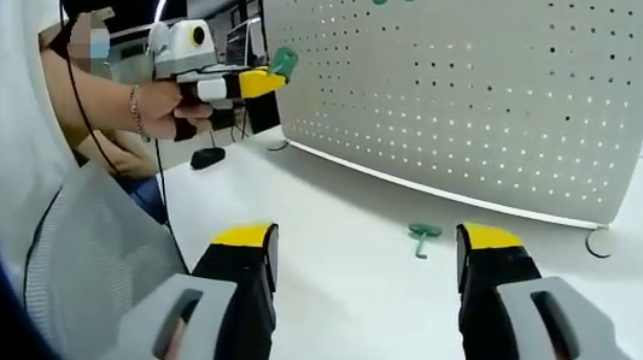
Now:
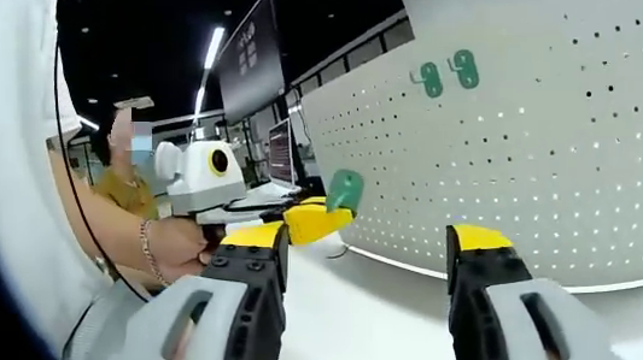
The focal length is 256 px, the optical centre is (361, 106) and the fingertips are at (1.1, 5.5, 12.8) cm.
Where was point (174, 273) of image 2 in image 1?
[153, 128]
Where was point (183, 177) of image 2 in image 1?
[170, 48]
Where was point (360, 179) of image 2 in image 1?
[296, 56]
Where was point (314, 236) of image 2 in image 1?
[256, 92]
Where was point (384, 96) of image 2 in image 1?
[336, 0]
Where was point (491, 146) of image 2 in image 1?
[430, 68]
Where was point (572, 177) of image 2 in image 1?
[504, 114]
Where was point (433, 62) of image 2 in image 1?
out of view
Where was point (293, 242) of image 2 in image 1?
[242, 94]
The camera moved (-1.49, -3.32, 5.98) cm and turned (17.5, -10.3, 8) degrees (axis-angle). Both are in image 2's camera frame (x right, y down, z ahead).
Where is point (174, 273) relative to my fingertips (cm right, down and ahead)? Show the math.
Match in image 1: (153, 128)
Lens distortion: too large to triangulate
Depth ≈ 15.2 cm
Right of the camera ≈ -17.8 cm
Down from the camera ≈ 15.9 cm
From the fingertips = (right, down, depth) - fingertips = (-17.8, 15.9, 15.2) - (1.1, 5.5, 12.8) = (-18.9, 10.4, 2.4) cm
If I closed now, would that point be between the fingertips? no
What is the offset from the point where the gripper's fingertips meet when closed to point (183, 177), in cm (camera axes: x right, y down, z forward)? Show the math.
Match in image 1: (170, 48)
Lens distortion: too large to triangulate
Depth ≈ 18.4 cm
Right of the camera ≈ -16.1 cm
Down from the camera ≈ 6.5 cm
From the fingertips = (right, down, depth) - fingertips = (-16.1, 6.5, 18.4) - (1.1, 5.5, 12.8) = (-17.2, 1.0, 5.6) cm
If I closed now, would that point be between the fingertips? no
